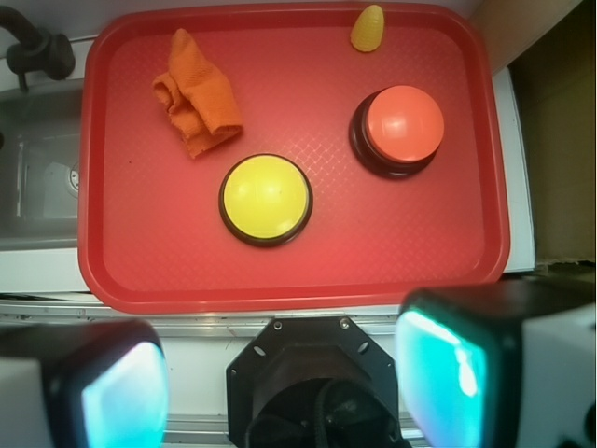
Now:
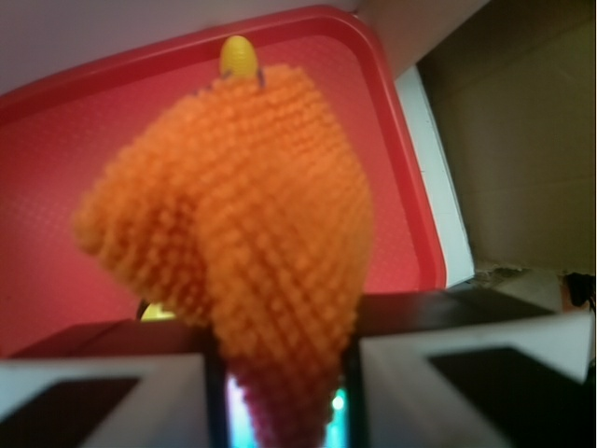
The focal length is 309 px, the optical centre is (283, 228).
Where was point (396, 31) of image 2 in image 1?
[500, 34]
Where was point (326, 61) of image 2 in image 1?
[436, 49]
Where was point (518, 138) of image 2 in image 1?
[591, 136]
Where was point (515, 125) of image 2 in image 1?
[590, 124]
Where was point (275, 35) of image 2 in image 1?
[400, 19]
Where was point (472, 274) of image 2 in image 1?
[532, 267]
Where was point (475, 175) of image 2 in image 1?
[549, 172]
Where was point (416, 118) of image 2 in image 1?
[504, 114]
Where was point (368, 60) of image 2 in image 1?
[472, 56]
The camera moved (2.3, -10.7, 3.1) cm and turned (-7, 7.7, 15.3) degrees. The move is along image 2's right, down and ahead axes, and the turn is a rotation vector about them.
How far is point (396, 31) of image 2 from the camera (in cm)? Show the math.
Match in image 1: (500, 34)
Lens distortion: too large to triangulate
Depth by eye ≈ 23.3 cm
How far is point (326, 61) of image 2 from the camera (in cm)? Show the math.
Match in image 1: (436, 49)
Lens distortion: too large to triangulate
Depth by eye ≈ 26.4 cm
